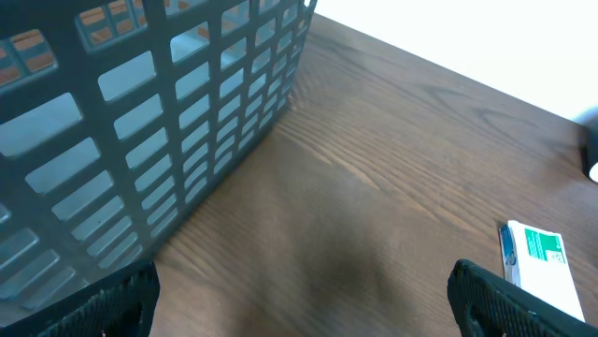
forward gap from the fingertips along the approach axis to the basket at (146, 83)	6.4 cm
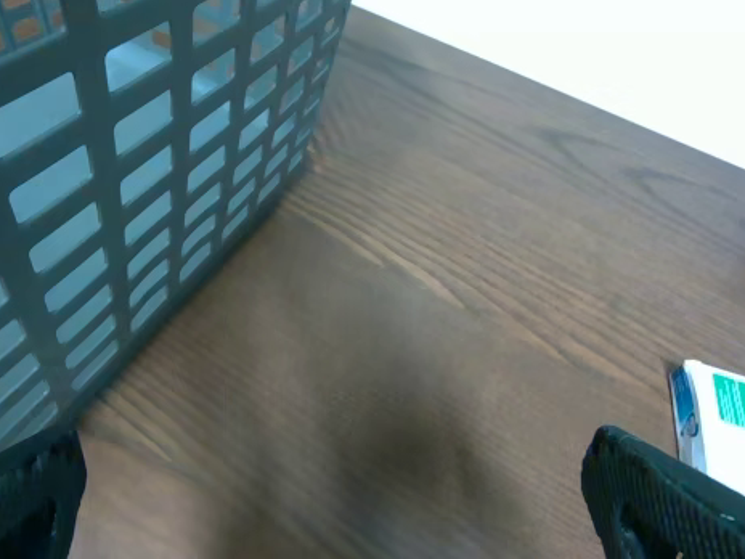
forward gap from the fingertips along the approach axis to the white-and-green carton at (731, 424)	15.8 cm
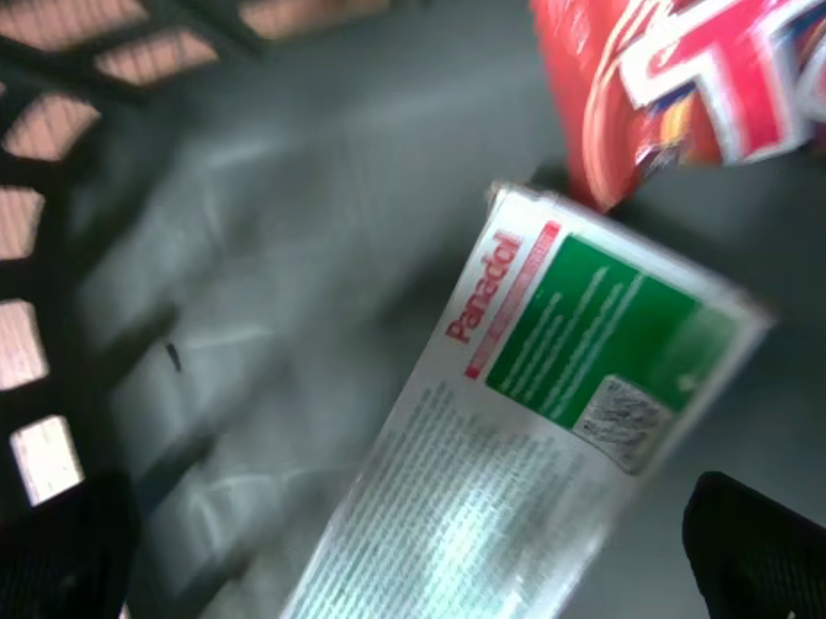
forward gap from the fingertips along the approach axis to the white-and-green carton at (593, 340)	2.3 cm
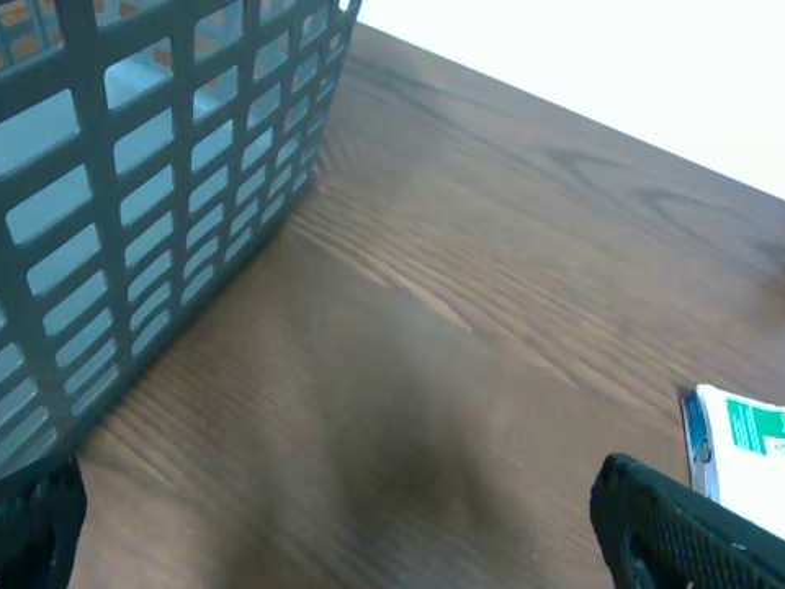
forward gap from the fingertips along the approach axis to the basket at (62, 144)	6.4 cm
